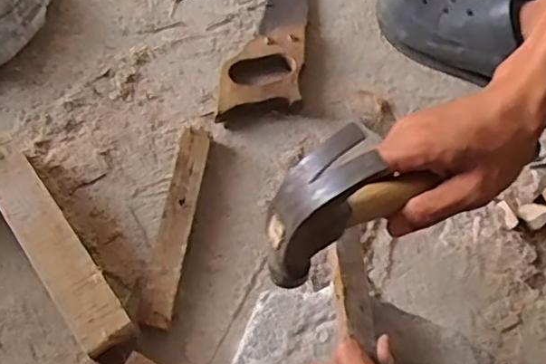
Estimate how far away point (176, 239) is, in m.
0.589
